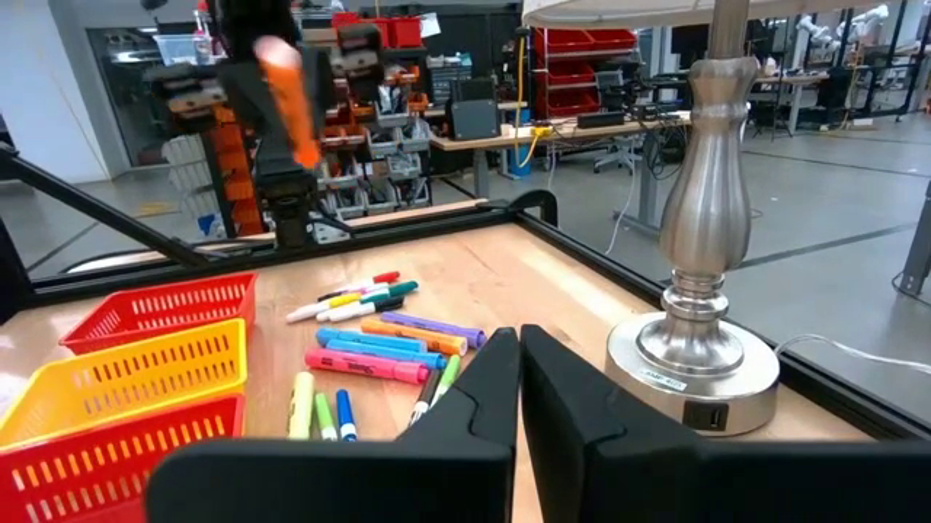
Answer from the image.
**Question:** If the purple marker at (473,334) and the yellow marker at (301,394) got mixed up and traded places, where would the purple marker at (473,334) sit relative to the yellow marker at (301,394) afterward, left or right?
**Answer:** left

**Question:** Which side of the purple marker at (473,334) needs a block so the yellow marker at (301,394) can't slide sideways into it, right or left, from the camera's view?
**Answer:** left

